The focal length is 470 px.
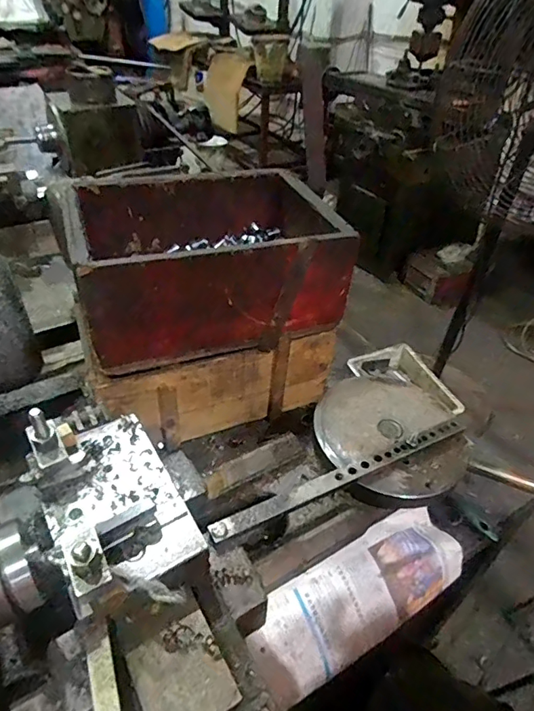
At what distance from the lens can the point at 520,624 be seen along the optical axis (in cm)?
123.3

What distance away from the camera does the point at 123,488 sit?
0.45 m

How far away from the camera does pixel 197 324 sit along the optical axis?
605 millimetres

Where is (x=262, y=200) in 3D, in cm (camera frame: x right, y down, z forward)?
(-0.7, -25.6, 78.1)

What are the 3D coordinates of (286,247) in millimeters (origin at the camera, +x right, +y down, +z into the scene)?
(24, -131, 574)

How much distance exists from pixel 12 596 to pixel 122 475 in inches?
5.51

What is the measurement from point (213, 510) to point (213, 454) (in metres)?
0.18

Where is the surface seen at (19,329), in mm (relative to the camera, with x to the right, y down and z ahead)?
(-301, -32, 578)

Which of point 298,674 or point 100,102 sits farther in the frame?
point 100,102

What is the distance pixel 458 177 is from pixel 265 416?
88.4 centimetres

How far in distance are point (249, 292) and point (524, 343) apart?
6.583 feet

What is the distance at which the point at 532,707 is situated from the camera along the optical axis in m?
1.13

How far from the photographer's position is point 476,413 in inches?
72.16

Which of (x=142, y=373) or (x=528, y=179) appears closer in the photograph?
(x=142, y=373)

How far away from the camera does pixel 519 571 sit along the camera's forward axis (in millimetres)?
1270

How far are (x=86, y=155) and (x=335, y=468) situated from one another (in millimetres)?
996

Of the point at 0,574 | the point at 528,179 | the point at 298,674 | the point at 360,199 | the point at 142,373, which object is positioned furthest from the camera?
the point at 360,199

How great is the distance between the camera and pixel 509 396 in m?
1.91

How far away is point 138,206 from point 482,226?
2200 mm

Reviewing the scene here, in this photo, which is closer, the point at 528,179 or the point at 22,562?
the point at 22,562

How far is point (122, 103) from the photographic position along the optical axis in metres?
1.17

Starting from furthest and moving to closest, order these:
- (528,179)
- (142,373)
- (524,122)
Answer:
(528,179), (524,122), (142,373)

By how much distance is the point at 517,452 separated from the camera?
5.821 ft
